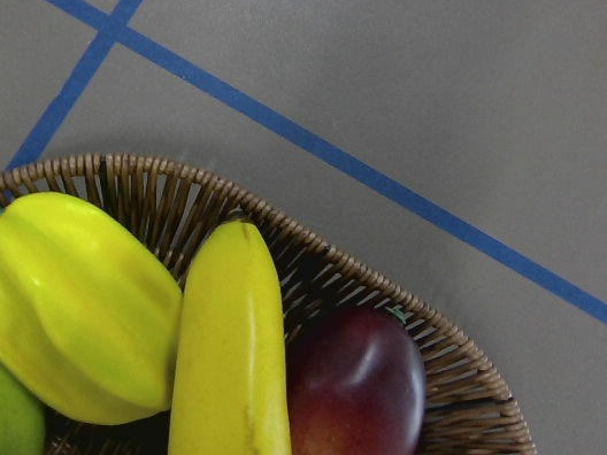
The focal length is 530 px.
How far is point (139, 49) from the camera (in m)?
0.280
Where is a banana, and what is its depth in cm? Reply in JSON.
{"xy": [230, 406], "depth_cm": 15.3}
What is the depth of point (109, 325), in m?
0.189
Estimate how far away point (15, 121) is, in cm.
26.4
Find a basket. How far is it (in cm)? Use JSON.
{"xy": [168, 201], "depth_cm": 23.7}
